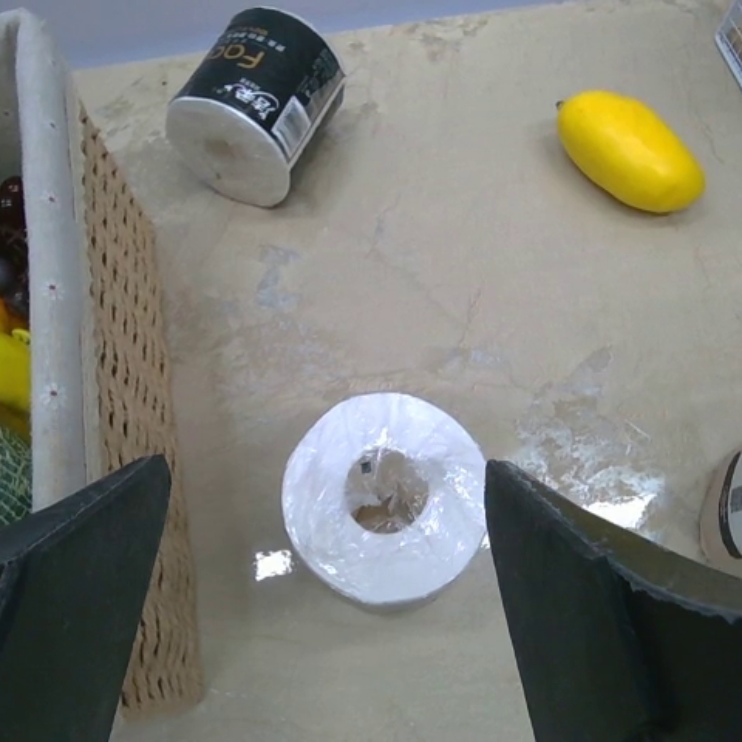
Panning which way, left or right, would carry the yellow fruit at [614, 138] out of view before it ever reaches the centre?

Left.

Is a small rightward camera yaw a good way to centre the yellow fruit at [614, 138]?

Yes.

